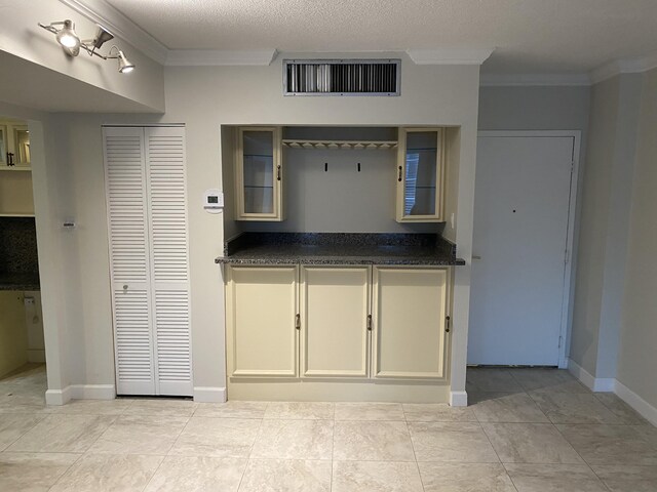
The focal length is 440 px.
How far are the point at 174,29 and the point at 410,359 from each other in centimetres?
261

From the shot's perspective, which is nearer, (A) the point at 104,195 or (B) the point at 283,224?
(A) the point at 104,195

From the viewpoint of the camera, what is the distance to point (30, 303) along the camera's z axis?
3879 mm

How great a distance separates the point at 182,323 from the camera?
3195 millimetres

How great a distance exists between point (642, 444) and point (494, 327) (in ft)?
4.28

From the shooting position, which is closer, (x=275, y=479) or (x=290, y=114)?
(x=275, y=479)

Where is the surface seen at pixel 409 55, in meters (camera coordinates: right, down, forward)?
(0.53, -1.25, 2.91)

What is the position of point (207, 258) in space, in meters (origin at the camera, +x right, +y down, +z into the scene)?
(-0.85, 0.09, 3.13)

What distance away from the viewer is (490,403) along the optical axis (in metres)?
3.22

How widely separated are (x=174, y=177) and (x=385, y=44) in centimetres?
167

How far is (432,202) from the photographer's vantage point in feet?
11.1

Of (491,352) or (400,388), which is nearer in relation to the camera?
(400,388)

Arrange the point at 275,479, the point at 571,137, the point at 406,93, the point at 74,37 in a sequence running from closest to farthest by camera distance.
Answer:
the point at 74,37
the point at 275,479
the point at 406,93
the point at 571,137

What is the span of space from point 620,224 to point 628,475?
5.61ft

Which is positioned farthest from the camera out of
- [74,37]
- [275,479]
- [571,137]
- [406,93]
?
[571,137]

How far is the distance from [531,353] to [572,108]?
2069 millimetres

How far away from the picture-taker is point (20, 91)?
2.26 metres

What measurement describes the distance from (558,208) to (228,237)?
8.82 ft

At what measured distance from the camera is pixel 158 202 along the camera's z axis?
310cm

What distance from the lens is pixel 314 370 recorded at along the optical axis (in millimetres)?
3209

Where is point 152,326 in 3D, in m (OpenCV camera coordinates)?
(-1.27, 0.58, 3.20)

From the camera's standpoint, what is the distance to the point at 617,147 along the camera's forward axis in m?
3.19

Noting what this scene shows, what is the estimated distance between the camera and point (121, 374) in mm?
3244
